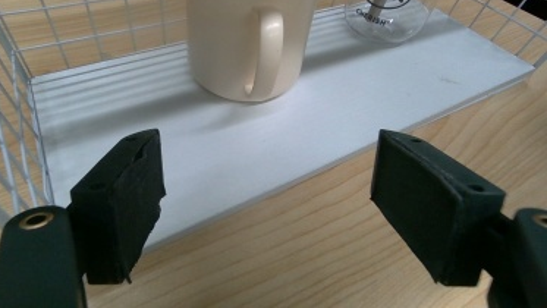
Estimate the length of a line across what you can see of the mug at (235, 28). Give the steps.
Actual size ~ 7.4 cm
Edges: (188, 28), (308, 28)
Size in pixels = 308 - 188 = 120 px
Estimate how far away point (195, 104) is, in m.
0.220
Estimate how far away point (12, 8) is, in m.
0.306
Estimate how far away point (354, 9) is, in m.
0.274
